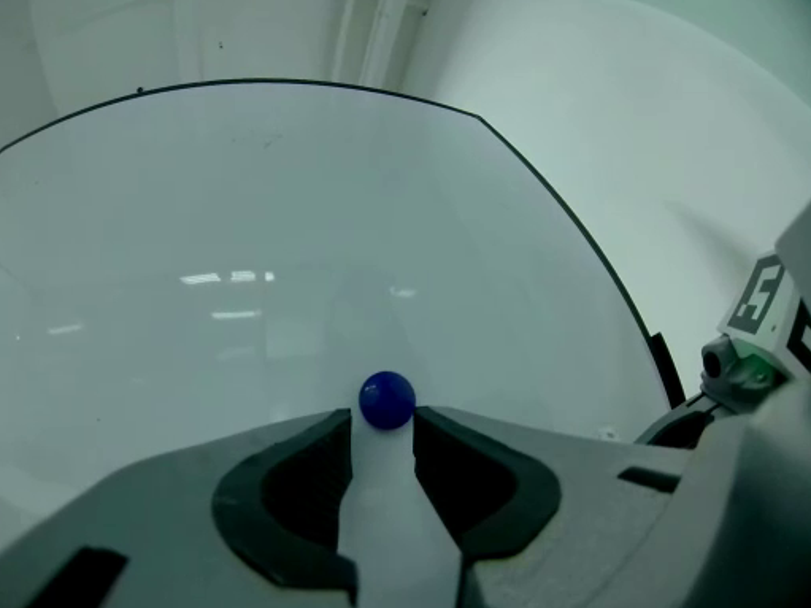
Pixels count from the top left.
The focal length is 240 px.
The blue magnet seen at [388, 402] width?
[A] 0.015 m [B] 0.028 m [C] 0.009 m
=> B
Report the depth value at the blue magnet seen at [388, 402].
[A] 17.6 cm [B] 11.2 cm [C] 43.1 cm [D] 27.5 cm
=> B
